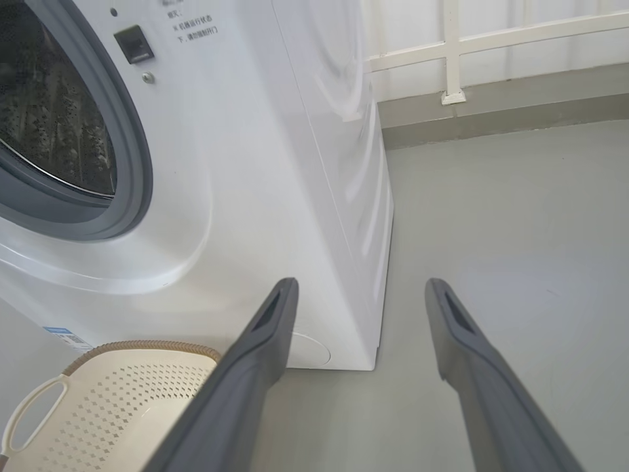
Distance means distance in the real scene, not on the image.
Kindly provide the distance between pixel 442,101 and pixel 204,185.
Roughly 846 mm in a straight line.
Could you estimate how far pixel 309,53 is from the camera?
Roughly 266 mm.
Is pixel 378,204 at less than 1200 mm from the camera?
yes
Work out how far pixel 574,85 is from the camera's viewpoint.
Roughly 772 mm.
Quick one: pixel 204,185 or pixel 442,101, which is farther out from the camera?
The farther one is pixel 442,101.
Find the distance between pixel 8,61 and the camera.
I'd say 465 mm.
